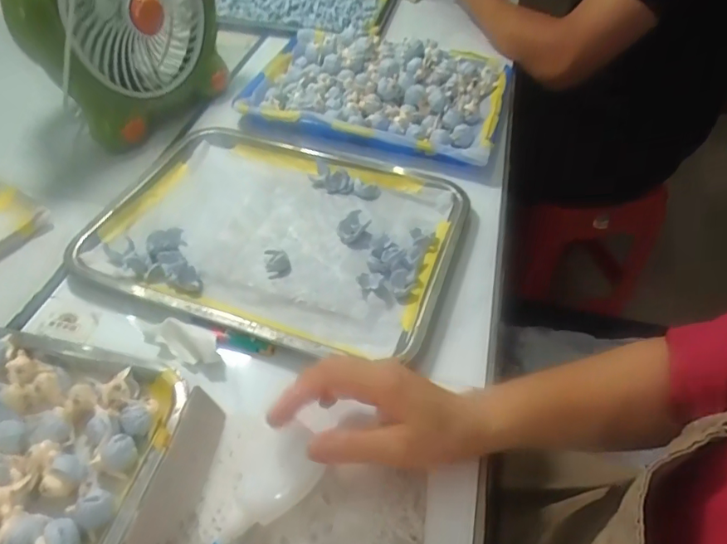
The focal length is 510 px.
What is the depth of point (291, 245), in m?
0.508
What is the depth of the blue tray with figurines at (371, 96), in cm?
66.6
